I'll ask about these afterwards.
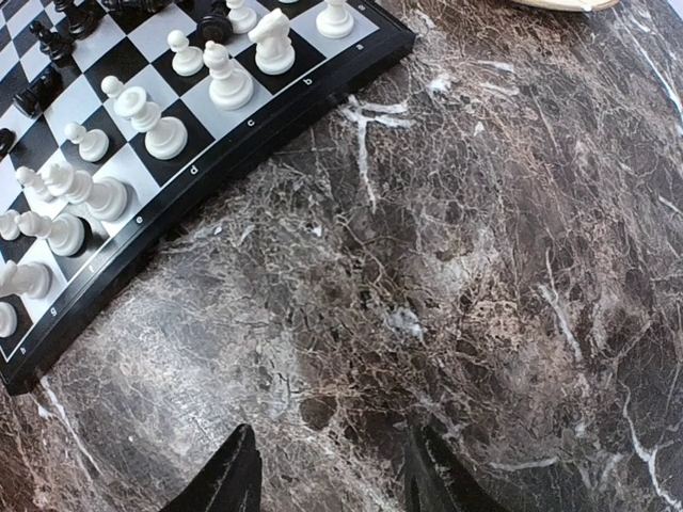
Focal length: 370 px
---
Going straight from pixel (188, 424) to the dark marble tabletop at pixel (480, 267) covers 15.3 centimetres.
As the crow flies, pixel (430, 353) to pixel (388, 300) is 3.0 centimetres.
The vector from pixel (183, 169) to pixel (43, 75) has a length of 11.9 centimetres.
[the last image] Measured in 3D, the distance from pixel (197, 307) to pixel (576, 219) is 19.2 centimetres.
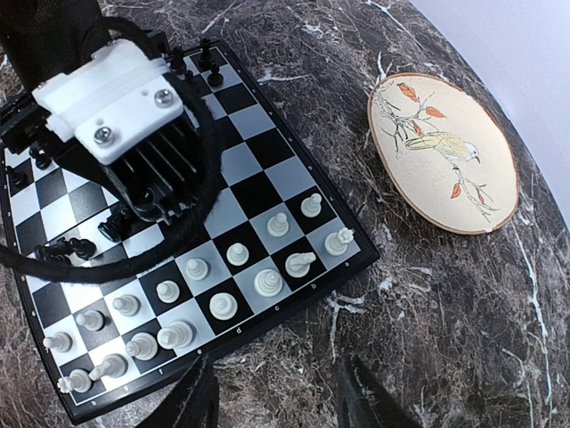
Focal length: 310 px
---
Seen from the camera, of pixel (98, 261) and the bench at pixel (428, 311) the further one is the bench at pixel (428, 311).
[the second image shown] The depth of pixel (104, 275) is 8.2 centimetres.
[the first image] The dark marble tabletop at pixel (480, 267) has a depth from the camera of 15.8 centimetres.
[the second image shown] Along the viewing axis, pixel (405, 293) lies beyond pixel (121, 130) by 15.1 centimetres.
